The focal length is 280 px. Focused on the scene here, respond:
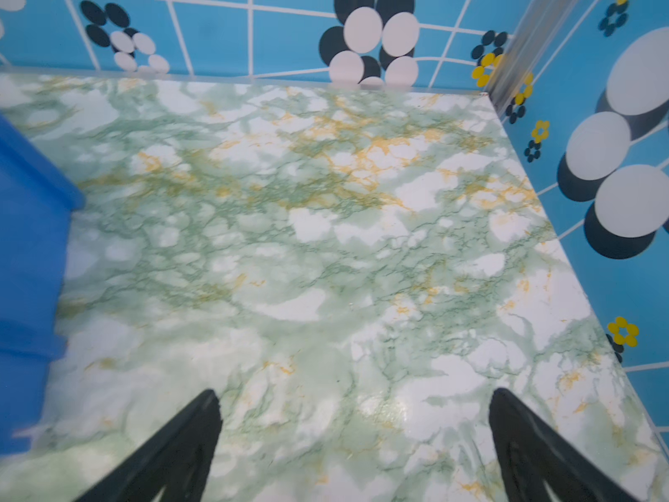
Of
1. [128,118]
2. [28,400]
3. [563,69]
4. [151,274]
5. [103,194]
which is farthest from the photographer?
[563,69]

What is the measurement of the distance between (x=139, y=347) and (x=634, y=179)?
52.3 centimetres

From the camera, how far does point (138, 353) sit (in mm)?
239

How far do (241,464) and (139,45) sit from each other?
1.534 ft

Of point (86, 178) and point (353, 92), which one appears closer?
point (86, 178)

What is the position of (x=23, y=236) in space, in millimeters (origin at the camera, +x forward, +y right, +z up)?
(223, -231, 11)

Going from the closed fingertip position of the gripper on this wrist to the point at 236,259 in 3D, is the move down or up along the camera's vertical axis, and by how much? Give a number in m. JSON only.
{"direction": "up", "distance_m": 0.041}

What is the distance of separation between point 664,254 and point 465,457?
0.287m

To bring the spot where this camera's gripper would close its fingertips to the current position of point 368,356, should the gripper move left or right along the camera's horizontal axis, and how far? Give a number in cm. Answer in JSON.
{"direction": "right", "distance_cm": 2.8}

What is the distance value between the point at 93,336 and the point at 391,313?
0.256 metres

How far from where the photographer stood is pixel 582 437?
0.802 feet

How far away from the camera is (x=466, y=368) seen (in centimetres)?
26.0

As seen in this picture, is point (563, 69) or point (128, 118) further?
point (563, 69)

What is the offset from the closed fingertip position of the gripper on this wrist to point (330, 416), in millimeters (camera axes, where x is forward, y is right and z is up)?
(139, -6, -79)

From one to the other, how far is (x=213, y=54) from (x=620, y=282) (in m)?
0.586

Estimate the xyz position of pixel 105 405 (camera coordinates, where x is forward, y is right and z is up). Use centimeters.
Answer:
(22.3, -17.1, -10.9)

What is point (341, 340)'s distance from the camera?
26.1 cm

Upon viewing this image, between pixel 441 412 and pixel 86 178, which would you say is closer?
pixel 441 412

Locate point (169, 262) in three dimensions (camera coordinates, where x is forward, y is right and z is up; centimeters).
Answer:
(27.5, -15.5, -1.0)

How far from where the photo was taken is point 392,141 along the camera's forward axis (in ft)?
1.244

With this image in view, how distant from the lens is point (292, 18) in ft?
1.204

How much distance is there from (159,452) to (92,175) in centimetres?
33.9

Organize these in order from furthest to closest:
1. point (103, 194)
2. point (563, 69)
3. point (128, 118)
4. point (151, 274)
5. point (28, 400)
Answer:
point (563, 69), point (128, 118), point (103, 194), point (151, 274), point (28, 400)

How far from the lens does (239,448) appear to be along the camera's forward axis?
221mm

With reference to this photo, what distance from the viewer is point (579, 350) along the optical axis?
27.8 cm

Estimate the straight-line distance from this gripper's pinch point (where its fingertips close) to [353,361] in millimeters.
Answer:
165

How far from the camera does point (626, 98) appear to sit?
0.299m
